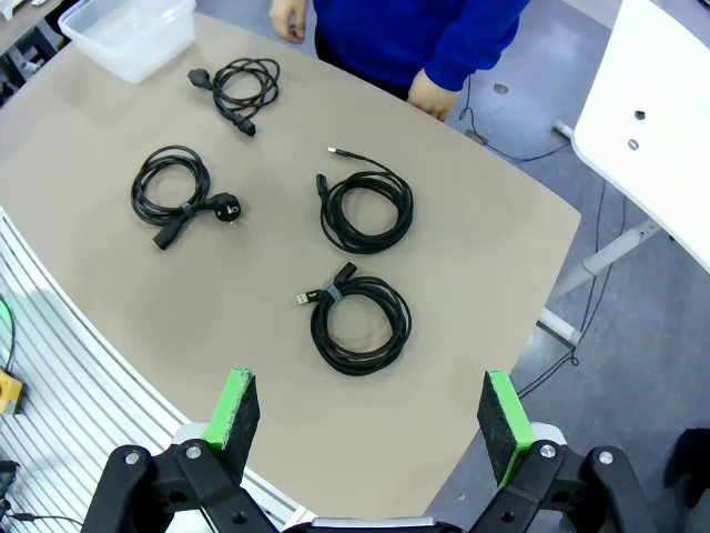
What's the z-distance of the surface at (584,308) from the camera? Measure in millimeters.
I'd estimate 1507 mm.
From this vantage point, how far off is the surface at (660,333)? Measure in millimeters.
Estimated at 1478 mm.
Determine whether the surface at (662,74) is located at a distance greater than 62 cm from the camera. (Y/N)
Y
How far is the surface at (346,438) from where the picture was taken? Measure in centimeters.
About 47.3 cm.
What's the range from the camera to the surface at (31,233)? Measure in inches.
Estimated at 21.1 in.
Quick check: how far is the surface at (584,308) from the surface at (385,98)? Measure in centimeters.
~132.8 cm
